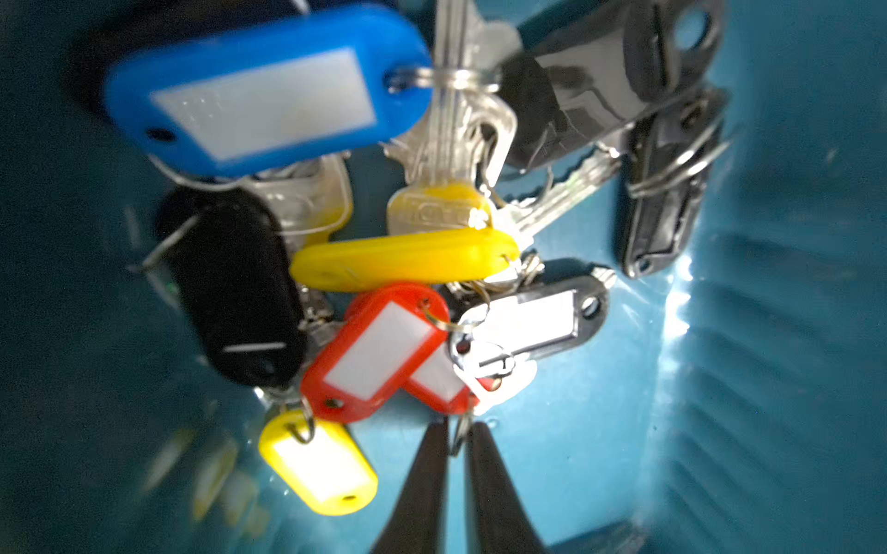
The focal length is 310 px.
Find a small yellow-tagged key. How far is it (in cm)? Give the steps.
Location: (325, 468)
Opposite edges: (291, 488), (349, 434)
Span in the image = √((349 - 291)² + (488 - 434)²) = 79 px
Real span ≈ 2.3 cm
Distance from the camera = focal length × real span / span in the image = 310 × 2.3 / 79 = 9.0 cm
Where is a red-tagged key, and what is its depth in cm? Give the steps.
Location: (386, 341)
Opposite edges: (344, 324), (406, 382)
Span in the image = √((406 - 344)² + (382 - 324)²) = 85 px
Real span ≈ 2.2 cm
Distance from the camera = focal length × real span / span in the image = 310 × 2.2 / 85 = 8.0 cm
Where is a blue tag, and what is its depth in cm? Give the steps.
Location: (238, 102)
Opposite edges: (122, 129), (430, 59)
Span in the image = √((430 - 122)² + (129 - 59)²) = 316 px
Real span ≈ 4.8 cm
Distance from the camera = focal length × real span / span in the image = 310 × 4.8 / 316 = 4.7 cm
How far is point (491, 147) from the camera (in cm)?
6.6
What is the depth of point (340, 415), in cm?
8.2
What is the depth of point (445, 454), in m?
0.078
